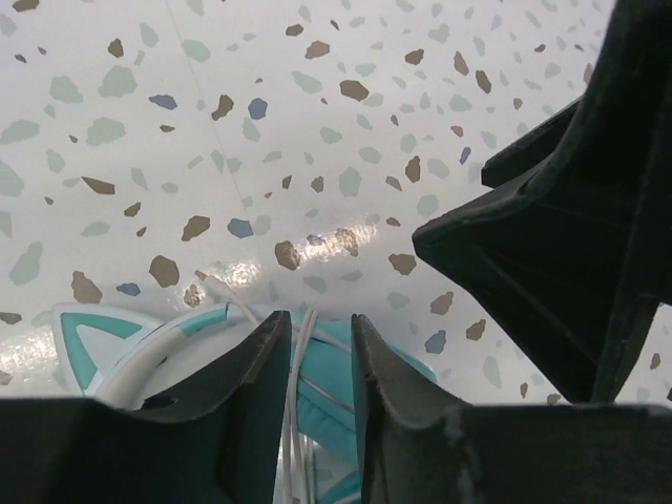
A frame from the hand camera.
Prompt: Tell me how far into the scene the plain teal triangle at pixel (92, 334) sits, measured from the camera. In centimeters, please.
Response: 19.1

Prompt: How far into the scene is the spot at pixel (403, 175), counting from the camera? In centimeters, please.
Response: 28.8

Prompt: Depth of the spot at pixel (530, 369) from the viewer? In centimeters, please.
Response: 28.6

